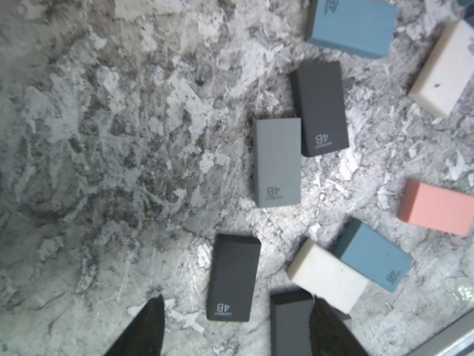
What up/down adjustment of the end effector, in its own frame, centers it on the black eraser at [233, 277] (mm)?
27 down
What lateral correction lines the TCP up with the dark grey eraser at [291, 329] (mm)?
18 right
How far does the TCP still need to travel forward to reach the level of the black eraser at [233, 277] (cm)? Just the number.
3.8
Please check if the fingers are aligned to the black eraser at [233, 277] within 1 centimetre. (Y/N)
N
